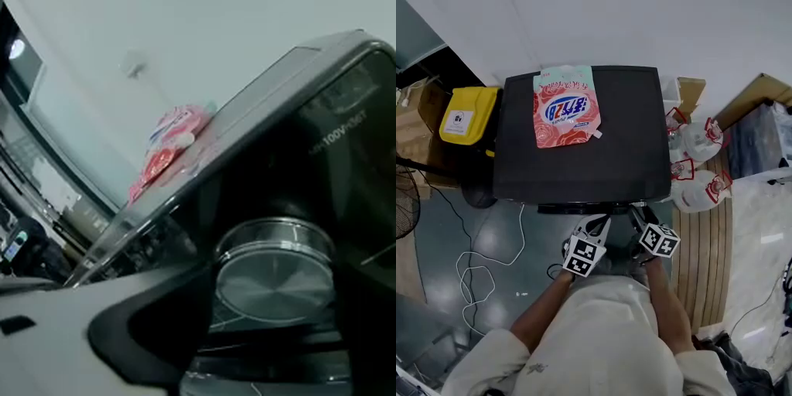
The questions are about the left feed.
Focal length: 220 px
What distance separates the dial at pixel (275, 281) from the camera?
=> In this image, the depth of the dial at pixel (275, 281) is roughly 9.2 cm.
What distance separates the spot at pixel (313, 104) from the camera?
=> In this image, the depth of the spot at pixel (313, 104) is roughly 6.6 cm.
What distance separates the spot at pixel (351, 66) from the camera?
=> In this image, the depth of the spot at pixel (351, 66) is roughly 5.4 cm.
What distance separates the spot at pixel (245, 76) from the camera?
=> In this image, the depth of the spot at pixel (245, 76) is roughly 71.4 cm.
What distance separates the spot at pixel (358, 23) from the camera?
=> In this image, the depth of the spot at pixel (358, 23) is roughly 44.9 cm.
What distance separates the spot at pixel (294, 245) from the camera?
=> In this image, the depth of the spot at pixel (294, 245) is roughly 8.2 cm.
